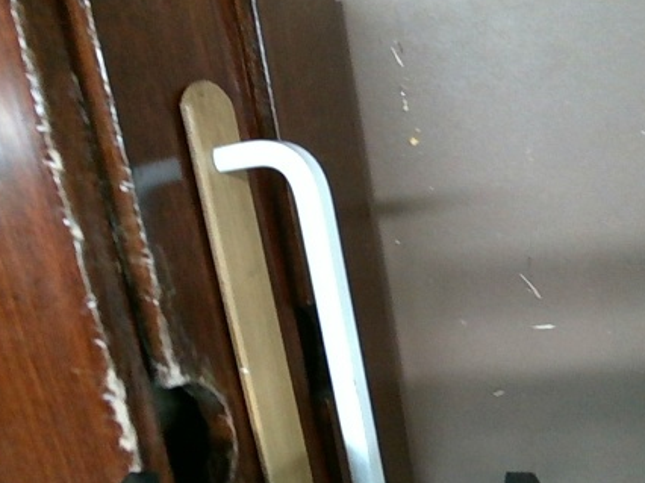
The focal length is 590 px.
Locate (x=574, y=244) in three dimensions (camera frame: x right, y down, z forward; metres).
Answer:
(0.131, 0.002, 0.296)

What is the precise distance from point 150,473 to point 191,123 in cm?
9.6

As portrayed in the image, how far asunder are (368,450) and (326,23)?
205 mm

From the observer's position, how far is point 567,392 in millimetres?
310

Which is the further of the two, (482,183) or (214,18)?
(482,183)

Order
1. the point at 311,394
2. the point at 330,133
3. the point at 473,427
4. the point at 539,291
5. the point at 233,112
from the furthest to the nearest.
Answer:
the point at 473,427 → the point at 539,291 → the point at 330,133 → the point at 311,394 → the point at 233,112

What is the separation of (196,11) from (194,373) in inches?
4.37

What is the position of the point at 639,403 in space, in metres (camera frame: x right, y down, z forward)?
(0.170, 0.087, 0.298)

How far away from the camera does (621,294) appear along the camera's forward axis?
0.291 m

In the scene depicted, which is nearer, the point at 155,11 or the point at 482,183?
the point at 155,11

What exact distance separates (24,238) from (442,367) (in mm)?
246

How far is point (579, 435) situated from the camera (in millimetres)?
312

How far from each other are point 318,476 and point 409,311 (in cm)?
13.5

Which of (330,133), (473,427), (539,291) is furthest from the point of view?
(473,427)

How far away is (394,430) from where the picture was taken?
314 millimetres

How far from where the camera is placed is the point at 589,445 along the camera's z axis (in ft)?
1.021

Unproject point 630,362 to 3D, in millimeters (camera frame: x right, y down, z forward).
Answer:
(164, 64, 296)

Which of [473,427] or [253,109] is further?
[473,427]

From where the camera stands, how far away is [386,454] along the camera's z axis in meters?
0.290

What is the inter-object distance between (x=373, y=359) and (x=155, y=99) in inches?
6.98

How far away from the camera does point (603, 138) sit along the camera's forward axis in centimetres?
28.2

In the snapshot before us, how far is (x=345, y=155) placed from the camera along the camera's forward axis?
29.4 cm

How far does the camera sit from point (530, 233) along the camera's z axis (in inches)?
11.92
